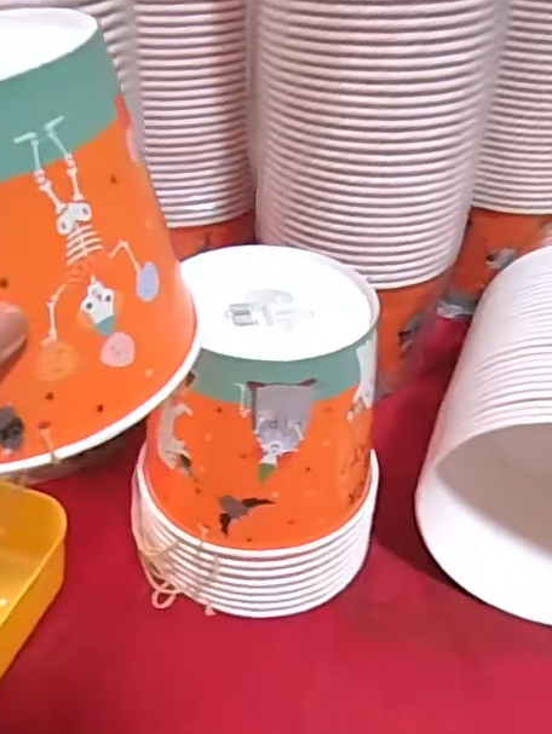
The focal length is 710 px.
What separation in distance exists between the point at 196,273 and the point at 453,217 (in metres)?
0.223

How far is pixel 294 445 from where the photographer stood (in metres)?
0.391

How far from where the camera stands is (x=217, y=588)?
45.4cm

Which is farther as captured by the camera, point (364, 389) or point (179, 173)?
point (179, 173)

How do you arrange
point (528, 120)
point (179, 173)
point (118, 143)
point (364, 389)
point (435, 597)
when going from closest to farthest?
point (118, 143), point (364, 389), point (435, 597), point (179, 173), point (528, 120)

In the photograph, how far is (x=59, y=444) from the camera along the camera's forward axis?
0.273m

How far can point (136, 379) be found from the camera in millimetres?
287

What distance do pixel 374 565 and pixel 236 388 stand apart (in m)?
0.199

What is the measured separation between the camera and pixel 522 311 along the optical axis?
543mm

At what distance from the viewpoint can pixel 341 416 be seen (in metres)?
0.403

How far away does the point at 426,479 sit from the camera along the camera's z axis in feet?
1.480

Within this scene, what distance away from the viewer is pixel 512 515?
65.3cm

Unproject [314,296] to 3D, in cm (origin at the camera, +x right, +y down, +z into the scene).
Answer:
(2.3, -4.3, 43.8)

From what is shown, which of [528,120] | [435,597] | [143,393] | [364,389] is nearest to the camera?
[143,393]

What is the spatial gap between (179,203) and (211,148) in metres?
0.053

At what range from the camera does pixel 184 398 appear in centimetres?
39.3

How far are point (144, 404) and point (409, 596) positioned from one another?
0.868 feet

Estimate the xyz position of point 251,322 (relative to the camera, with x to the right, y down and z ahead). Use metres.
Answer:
(-0.015, -0.026, 0.413)

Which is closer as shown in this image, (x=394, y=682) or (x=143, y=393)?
(x=143, y=393)

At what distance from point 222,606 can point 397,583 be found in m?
0.120

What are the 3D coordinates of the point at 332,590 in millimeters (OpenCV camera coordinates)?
(38, 150, 473)

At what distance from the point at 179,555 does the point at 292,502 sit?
0.290 feet

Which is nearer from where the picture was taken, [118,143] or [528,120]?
[118,143]
